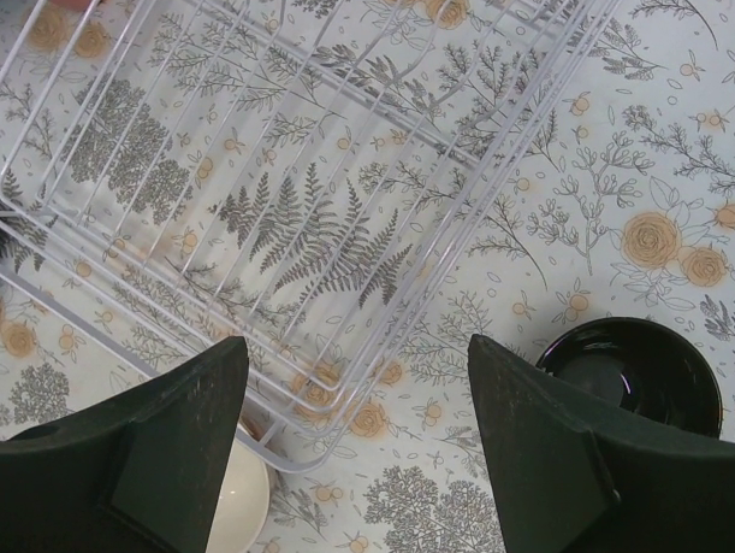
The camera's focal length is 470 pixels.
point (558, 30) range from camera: 341 millimetres.
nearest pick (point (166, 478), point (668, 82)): Point (166, 478).
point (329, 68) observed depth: 357 millimetres.
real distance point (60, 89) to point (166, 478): 405 millimetres.
